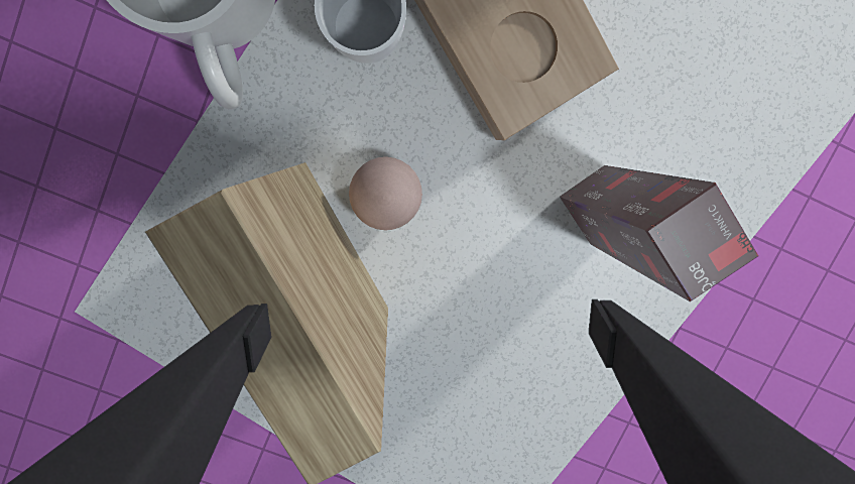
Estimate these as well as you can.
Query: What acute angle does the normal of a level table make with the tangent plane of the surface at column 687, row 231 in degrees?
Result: approximately 90 deg
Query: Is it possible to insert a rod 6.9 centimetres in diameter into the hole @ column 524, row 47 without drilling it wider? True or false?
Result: false
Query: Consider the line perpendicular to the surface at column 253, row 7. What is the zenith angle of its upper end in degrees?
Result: approximately 89 deg
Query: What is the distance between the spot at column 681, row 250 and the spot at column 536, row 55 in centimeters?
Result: approximately 14.4 centimetres
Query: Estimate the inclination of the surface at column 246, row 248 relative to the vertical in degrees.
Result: approximately 90 deg
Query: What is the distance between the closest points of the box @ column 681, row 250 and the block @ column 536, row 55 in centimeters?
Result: approximately 5.0 centimetres
